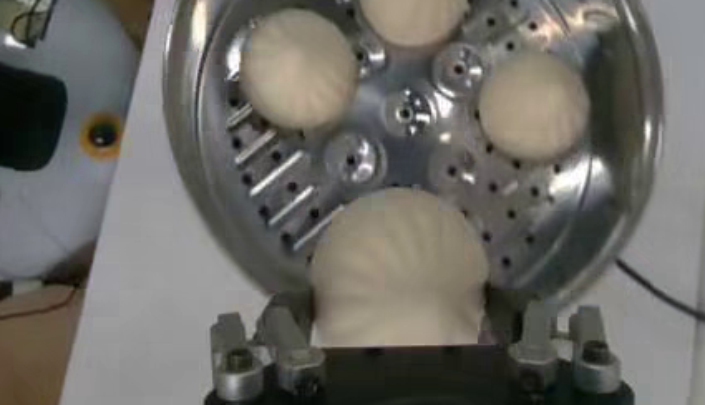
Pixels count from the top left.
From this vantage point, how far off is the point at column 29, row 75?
94.9cm

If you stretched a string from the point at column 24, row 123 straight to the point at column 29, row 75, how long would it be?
8.3cm

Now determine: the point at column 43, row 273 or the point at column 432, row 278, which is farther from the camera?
The point at column 43, row 273

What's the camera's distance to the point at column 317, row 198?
37.8cm

